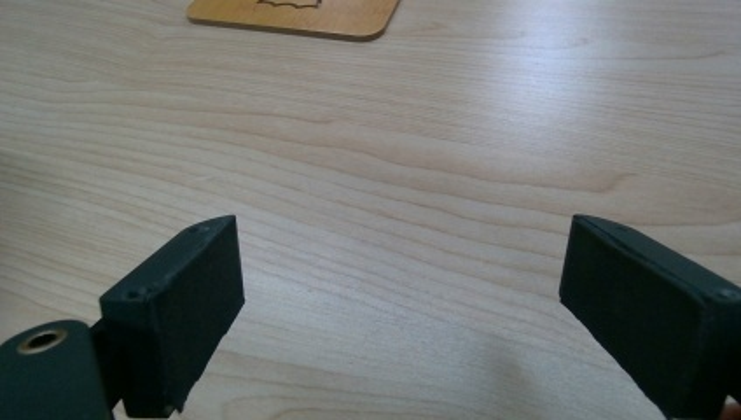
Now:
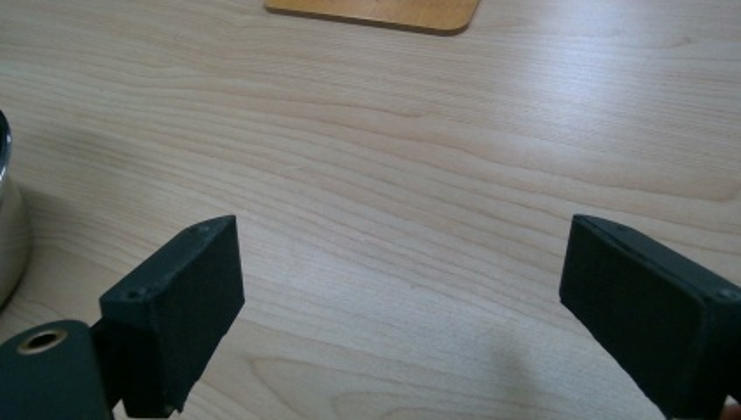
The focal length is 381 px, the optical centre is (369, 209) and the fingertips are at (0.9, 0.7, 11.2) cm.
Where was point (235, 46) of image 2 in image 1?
[155, 58]
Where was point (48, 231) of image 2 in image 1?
out of view
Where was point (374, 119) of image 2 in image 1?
[286, 127]
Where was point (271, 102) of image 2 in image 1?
[187, 114]
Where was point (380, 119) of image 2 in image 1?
[291, 127]
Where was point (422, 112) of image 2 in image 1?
[333, 119]
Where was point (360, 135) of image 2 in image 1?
[271, 143]
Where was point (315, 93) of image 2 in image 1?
[231, 103]
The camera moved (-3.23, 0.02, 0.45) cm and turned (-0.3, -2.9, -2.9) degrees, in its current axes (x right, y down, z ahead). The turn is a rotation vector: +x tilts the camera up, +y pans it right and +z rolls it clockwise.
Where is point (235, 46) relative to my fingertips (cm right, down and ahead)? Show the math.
Same point in image 1: (155, 58)
Lens distortion: small
Corrected for the turn = (155, 58) rotated by (0.3, 2.9, 2.9) degrees = (187, 50)
Parallax in x = 187 - 235 = -48 px
Pixels from centre = 187 - 369 = -182 px
Depth = (focal length · move right - pixels from centre · move ahead) / parallax = (381 · (-3.23) - (-182) · 0.45) / (-48) = (-1230.63 - (-81.9)) / (-48) = -1148.73 / (-48) = 23.9 cm
Right of the camera = (x - centre x) · depth / focal length = (235 - 369) · 23.9 / 381 = -8.4 cm
Down from the camera = (y - centre y) · depth / focal length = (46 - 209) · 23.9 / 381 = -10.2 cm
Offset = (right, down, depth) - fingertips = (-8.4, -10.2, 23.9) - (0.9, 0.7, 11.2) = (-9.3, -10.9, 12.7) cm
Between the fingers? no
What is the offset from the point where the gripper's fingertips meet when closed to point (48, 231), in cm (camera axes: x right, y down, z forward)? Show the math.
Same point in image 1: out of view, so can't triangulate
Estimated depth ≈ 16.7 cm
Right of the camera = (x - centre x) · depth / focal length = (48 - 369) · 16.7 / 381 = -14.1 cm
Down from the camera = (y - centre y) · depth / focal length = (231 - 209) · 16.7 / 381 = 1.0 cm
Offset = (right, down, depth) - fingertips = (-14.1, 1.0, 16.7) - (0.9, 0.7, 11.2) = (-15.0, 0.3, 5.5) cm
Between the fingers? no
